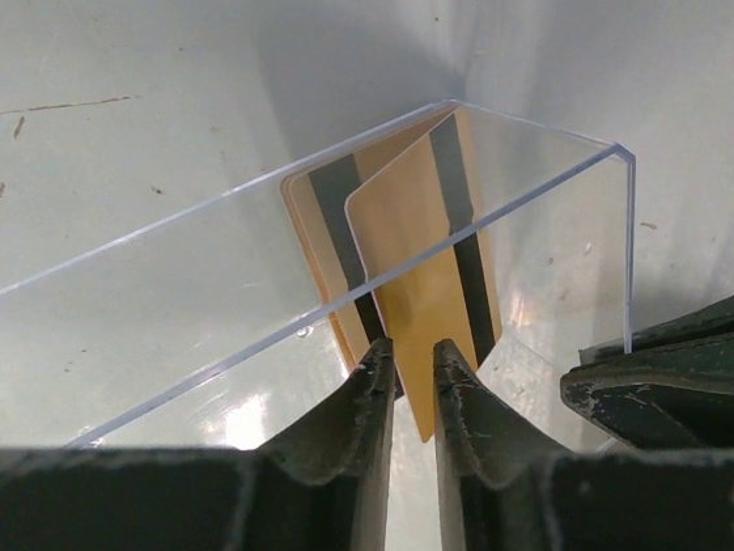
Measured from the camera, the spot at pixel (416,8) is 5.7 in away.
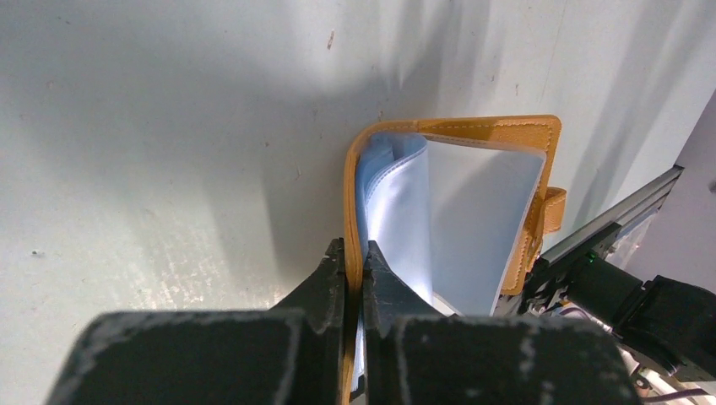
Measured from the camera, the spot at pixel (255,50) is 4.4 in away.
